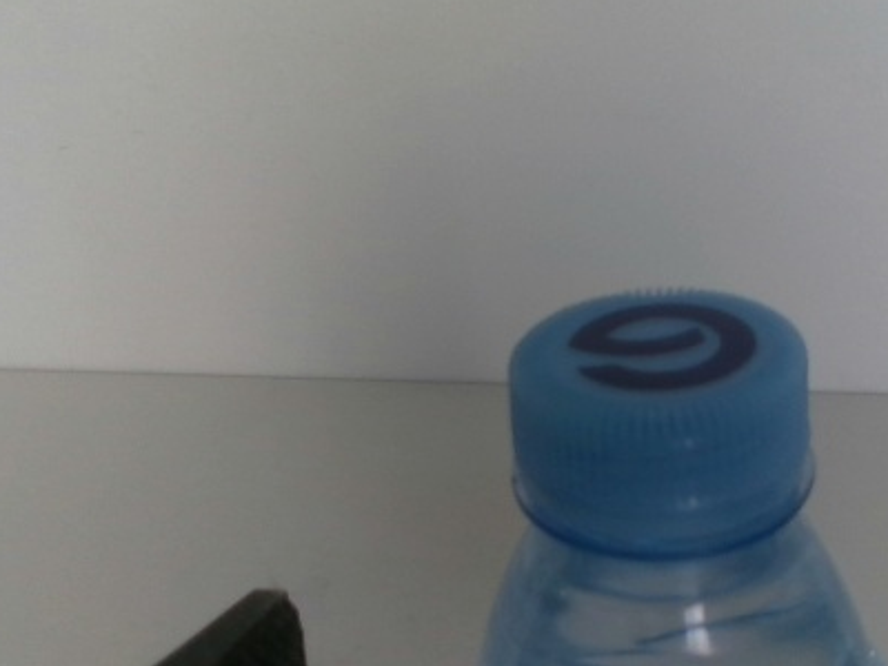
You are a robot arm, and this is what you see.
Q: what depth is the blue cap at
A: 16.0 inches
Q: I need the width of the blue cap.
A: 4.5 inches
